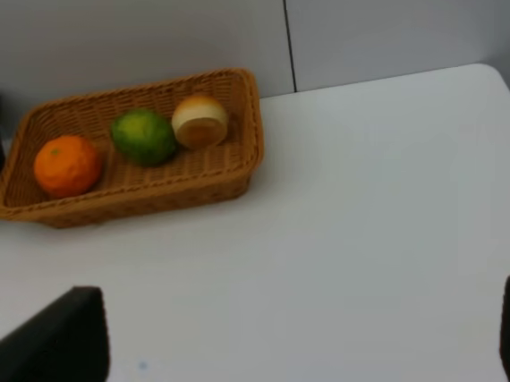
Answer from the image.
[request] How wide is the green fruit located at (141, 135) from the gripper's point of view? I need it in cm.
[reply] Roughly 6.7 cm.
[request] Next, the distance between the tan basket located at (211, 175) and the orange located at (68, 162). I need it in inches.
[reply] That's roughly 7.4 in.
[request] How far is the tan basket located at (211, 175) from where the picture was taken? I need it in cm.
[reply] Looks like 57.0 cm.
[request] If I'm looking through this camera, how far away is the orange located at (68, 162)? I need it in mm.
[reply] Approximately 637 mm.
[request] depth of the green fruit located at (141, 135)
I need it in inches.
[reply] Somewhere near 25.1 in.
